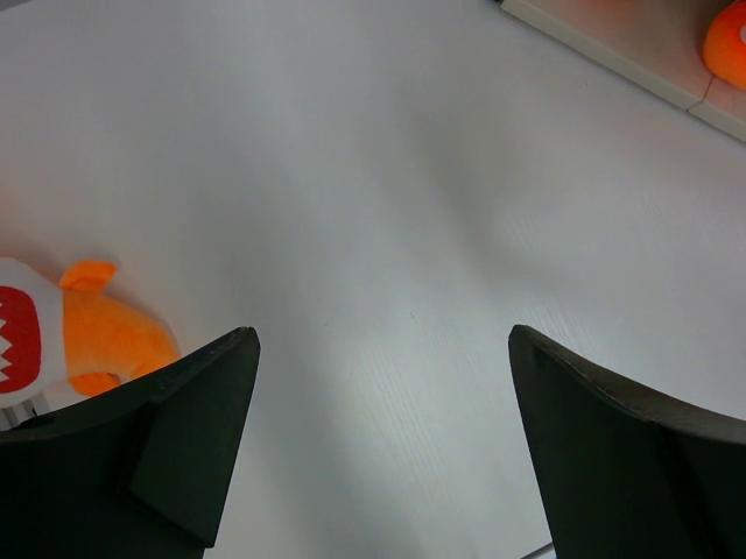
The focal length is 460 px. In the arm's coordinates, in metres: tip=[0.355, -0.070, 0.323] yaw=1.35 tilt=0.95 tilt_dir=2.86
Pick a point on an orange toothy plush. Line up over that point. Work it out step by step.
Orange toothy plush: pixel (74, 334)
Spot straight below the gripper: (359, 324)
Error right in the picture ≈ -0.234 m
Error up in the picture ≈ -0.007 m
Picture right, in the arm's axes = (cos(yaw), sin(yaw)) = (cos(1.35), sin(1.35)) = (0.219, 0.976)
Picture up, in the arm's axes = (-sin(yaw), cos(yaw)) = (-0.976, 0.219)
Move = error right × picture right + error up × picture up = -0.234 × (0.219, 0.976) + (-0.007) × (-0.976, 0.219) = (-0.044, -0.230) m
New position = tip + move = (0.355, -0.070) + (-0.044, -0.230) = (0.311, -0.300) m
Distance to move = √((-0.044)² + (-0.230)²) = 0.234 m
Lined up already (within 0.02 m)? 0.234 ≥ 0.02, so no
